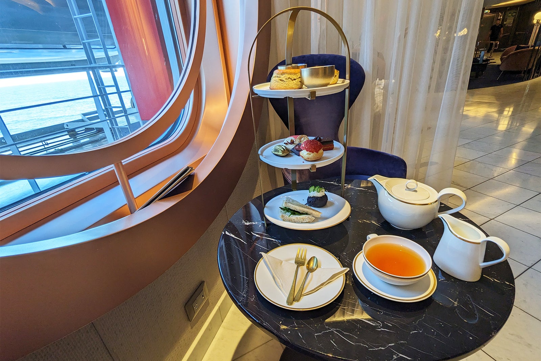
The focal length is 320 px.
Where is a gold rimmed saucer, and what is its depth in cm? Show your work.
Pixel: (393, 289)
Edges: (353, 272), (433, 293)
Size in the image = sqrt((433 - 353)**2 + (293 - 272)**2) = 83 px
Actual size ~ 14.4 cm
Depth = focal length * actual size / size in the image = 320 * 14.4 / 83 = 55.5 cm
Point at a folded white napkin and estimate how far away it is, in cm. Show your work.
Pixel: (288, 274)
Edges: (267, 268), (346, 271)
Size in the image = sqrt((346 - 267)**2 + (271 - 268)**2) = 79 px
Actual size ~ 14.6 cm
Depth = focal length * actual size / size in the image = 320 * 14.6 / 79 = 59.1 cm
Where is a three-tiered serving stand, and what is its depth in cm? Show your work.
Pixel: (298, 160)
Edges: (296, 6), (308, 229)
Size in the image = sqrt((308 - 296)**2 + (229 - 6)**2) = 223 px
Actual size ~ 51.8 cm
Depth = focal length * actual size / size in the image = 320 * 51.8 / 223 = 74.3 cm
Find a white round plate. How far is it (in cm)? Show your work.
Pixel: (300, 92)
Edges: (254, 92), (348, 85)
Size in the image = sqrt((348 - 254)**2 + (92 - 85)**2) = 94 px
Actual size ~ 18.6 cm
Depth = focal length * actual size / size in the image = 320 * 18.6 / 94 = 63.3 cm
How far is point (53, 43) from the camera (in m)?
0.742
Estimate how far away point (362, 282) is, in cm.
56.7
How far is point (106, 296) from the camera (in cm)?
60.8
